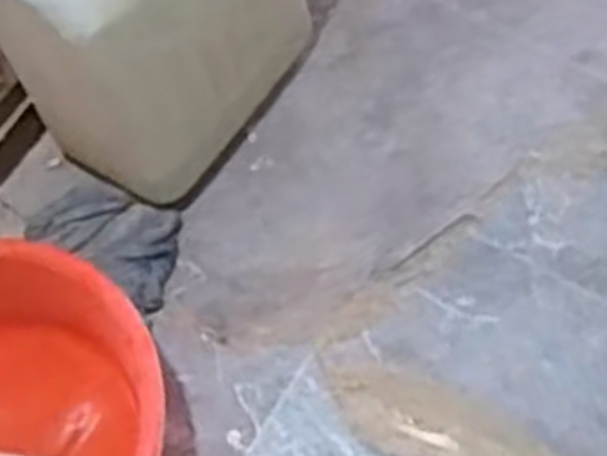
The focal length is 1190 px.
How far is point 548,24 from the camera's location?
5.179 ft

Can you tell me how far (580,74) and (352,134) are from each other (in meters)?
0.308

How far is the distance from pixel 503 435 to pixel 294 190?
0.399 meters

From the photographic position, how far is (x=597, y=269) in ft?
4.653

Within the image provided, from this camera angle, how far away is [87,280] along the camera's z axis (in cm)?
130.5

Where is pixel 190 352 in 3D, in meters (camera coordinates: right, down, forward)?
(-0.134, 0.146, 1.426)

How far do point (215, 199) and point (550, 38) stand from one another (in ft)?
1.611

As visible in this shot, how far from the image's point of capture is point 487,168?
58.18 inches

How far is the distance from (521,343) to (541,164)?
0.234m

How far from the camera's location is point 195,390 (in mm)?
1405

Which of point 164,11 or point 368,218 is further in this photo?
point 368,218

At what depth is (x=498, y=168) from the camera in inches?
58.03

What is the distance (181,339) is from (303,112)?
33.7 cm

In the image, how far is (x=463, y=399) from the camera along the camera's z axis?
4.463 ft

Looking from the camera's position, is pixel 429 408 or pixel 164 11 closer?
pixel 164 11

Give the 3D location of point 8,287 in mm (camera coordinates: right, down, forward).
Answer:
(-326, 65, 1339)

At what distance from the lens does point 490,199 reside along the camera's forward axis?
1.463 m

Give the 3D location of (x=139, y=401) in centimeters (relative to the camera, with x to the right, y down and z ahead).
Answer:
(-17.5, 18.5, 129.7)

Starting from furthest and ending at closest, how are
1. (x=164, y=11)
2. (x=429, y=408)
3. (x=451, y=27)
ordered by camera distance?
(x=451, y=27), (x=429, y=408), (x=164, y=11)

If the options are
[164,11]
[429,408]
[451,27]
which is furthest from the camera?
[451,27]

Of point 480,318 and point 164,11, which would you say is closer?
point 164,11

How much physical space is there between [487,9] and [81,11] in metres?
0.638
